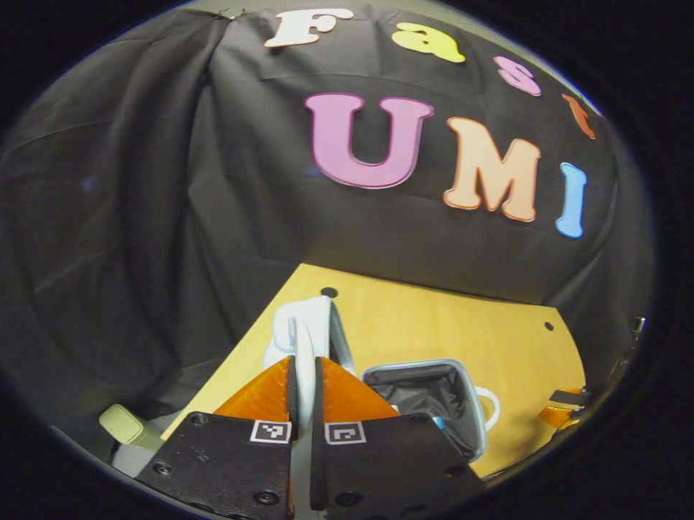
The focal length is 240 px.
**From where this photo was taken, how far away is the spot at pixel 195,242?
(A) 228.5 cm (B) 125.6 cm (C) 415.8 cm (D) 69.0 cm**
D

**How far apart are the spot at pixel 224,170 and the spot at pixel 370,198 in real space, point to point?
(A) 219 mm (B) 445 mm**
B

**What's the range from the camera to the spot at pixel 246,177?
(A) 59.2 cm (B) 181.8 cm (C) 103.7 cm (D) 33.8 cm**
A

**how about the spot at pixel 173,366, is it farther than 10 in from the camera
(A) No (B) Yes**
B

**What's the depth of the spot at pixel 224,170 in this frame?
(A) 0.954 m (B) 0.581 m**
B

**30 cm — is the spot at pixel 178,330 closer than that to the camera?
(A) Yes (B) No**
B

